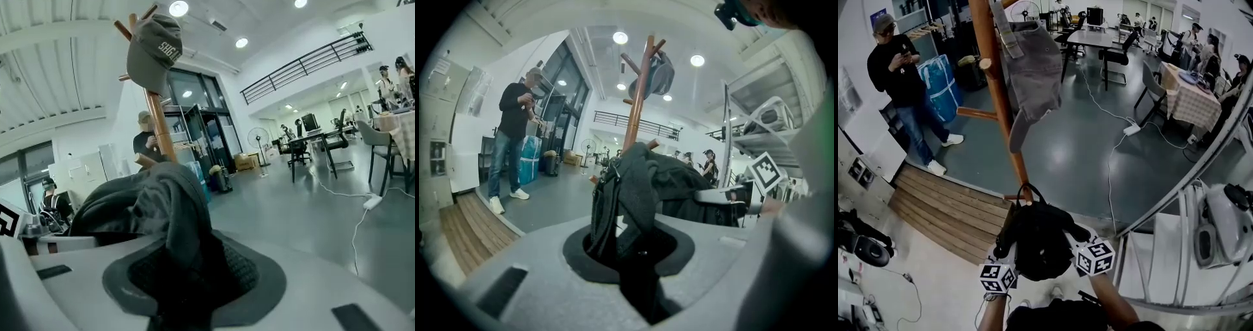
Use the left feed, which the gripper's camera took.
[request] Estimate, in the real 3D scene, the distance from pixel (300, 154) to pixel (132, 156).
[reply] 3.92 meters
[request] Could you figure out which of pixel (107, 98) and pixel (300, 154) is farther away?
[reply] Pixel (300, 154)
[request] Relative to the camera, is pixel (261, 150) nearer than pixel (132, 156)? Answer yes or no.
[reply] No
[request] Would you say pixel (187, 76) or pixel (100, 100) is farther from the camera?
[reply] Pixel (187, 76)
